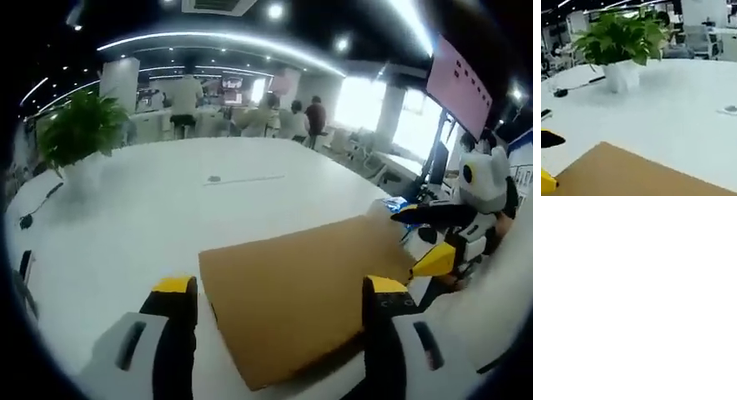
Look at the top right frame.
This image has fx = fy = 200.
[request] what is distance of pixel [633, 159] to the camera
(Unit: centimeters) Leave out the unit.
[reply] 26.4
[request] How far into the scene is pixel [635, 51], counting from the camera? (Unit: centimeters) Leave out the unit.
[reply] 74.7
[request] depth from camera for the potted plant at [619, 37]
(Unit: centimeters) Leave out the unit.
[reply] 73.5
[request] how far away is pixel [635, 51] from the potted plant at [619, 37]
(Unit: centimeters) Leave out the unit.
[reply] 8.0
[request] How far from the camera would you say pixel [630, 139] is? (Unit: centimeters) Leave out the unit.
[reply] 48.7
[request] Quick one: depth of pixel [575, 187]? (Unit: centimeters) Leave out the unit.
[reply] 23.4
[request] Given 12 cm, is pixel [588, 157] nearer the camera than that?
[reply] No.
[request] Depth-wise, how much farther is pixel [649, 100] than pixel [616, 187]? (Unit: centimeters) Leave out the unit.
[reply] 48.5
